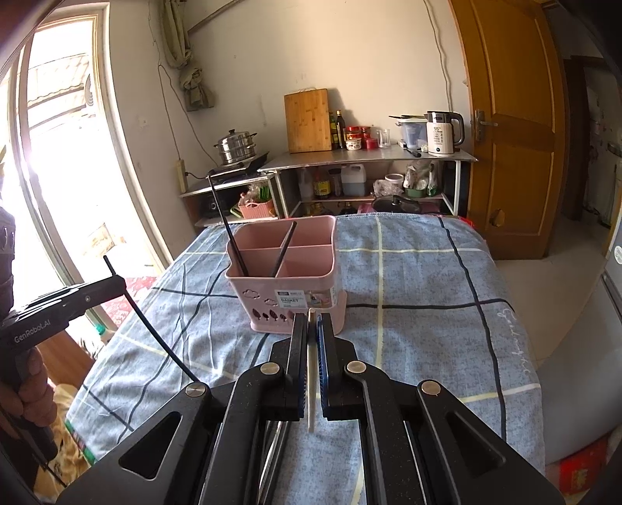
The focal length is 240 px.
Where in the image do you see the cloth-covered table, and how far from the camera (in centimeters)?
[420, 280], 37.6 centimeters

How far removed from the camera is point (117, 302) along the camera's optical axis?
1.68m

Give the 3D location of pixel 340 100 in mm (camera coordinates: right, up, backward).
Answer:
(208, 1065, -1325)

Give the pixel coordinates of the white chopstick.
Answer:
(311, 389)

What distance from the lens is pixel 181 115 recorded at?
132.0cm

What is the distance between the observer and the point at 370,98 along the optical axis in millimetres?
1263

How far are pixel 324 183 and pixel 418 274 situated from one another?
1.30m

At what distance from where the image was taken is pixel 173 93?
46.82 inches

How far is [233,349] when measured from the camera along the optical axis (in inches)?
13.12

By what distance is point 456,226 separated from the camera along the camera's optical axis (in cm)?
48.5

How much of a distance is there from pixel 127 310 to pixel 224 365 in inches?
73.52

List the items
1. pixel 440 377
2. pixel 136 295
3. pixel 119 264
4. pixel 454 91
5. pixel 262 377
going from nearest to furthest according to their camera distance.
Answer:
pixel 262 377 < pixel 440 377 < pixel 454 91 < pixel 136 295 < pixel 119 264

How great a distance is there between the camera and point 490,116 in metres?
0.83

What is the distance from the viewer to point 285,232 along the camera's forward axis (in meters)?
0.35

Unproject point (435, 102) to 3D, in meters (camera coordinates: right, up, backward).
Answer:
(0.820, 1.035, -1.146)

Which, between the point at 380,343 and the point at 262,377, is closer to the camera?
the point at 262,377

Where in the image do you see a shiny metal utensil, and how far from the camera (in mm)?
[274, 447], 207 mm

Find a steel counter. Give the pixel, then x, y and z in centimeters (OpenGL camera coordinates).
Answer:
(350, 157), at (22.0, 55.4, -119.2)

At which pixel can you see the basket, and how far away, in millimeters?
(296, 288), 291 millimeters

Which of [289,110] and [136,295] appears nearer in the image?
[289,110]

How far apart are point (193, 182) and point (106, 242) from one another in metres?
3.00

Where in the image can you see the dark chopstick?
(152, 326)

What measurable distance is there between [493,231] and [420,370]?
1461mm
